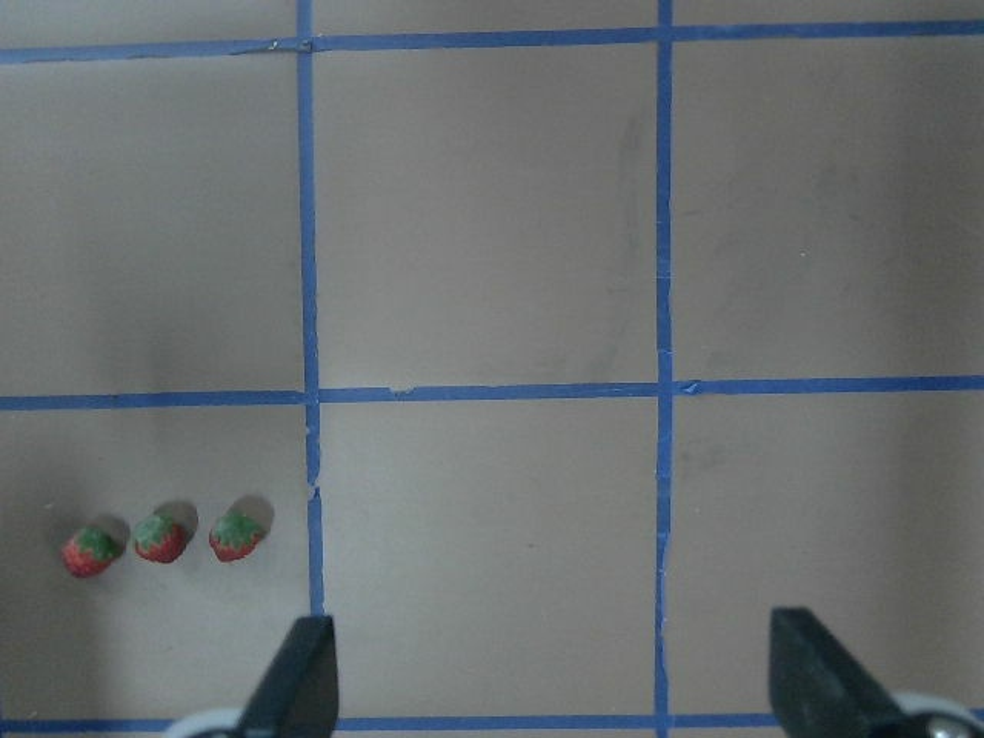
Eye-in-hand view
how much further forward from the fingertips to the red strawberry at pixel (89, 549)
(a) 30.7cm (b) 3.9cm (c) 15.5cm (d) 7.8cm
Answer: a
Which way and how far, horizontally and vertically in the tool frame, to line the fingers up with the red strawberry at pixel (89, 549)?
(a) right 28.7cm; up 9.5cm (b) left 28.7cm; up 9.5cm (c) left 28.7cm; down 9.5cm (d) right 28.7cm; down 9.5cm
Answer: c
